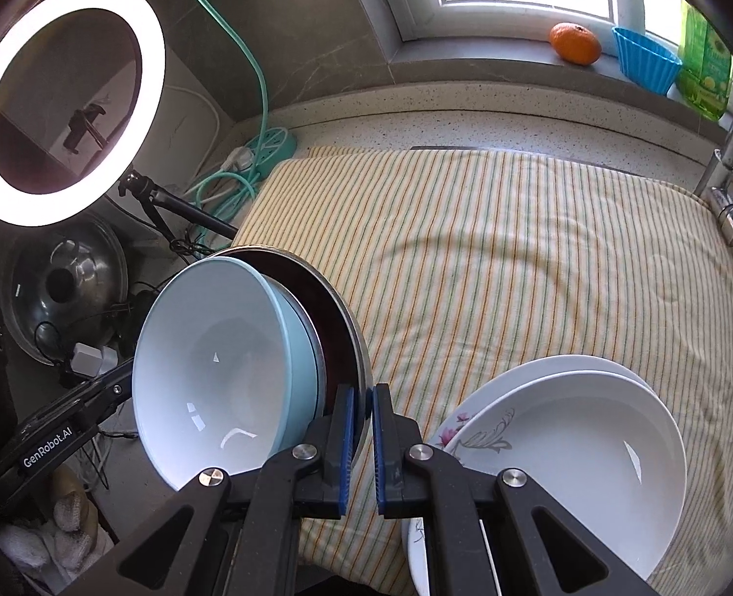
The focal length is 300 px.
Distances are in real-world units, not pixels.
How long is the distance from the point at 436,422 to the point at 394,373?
50 mm

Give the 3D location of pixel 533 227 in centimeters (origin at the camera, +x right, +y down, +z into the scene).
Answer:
(14.3, -6.2, 22.7)

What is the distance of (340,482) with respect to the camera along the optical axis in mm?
67

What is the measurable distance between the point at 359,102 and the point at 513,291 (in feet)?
1.258

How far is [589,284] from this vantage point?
189mm

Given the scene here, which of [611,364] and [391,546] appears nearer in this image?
[611,364]

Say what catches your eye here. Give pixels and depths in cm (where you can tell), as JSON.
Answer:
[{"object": "pale blue bowl", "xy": [214, 356], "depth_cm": 14.4}, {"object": "ring light", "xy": [62, 107]}]

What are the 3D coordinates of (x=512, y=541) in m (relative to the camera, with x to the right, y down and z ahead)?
(0.033, 0.053, 0.044)

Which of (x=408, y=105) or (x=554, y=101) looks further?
(x=408, y=105)

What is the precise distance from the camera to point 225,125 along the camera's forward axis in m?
0.498

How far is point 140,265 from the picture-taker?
1.668ft

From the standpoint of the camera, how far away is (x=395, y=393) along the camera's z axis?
216mm

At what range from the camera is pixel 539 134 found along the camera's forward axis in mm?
310

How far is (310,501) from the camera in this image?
61 mm

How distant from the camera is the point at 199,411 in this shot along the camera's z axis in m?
0.135

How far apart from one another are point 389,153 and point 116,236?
1.739 feet

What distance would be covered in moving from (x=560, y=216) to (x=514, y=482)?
24.2cm
